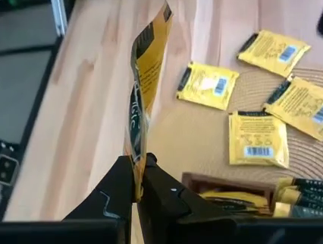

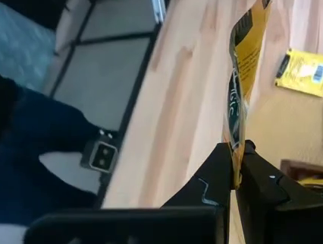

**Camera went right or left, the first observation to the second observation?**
left

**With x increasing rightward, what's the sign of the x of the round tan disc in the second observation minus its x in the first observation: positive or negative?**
positive

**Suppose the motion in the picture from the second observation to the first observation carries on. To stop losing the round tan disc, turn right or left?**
left

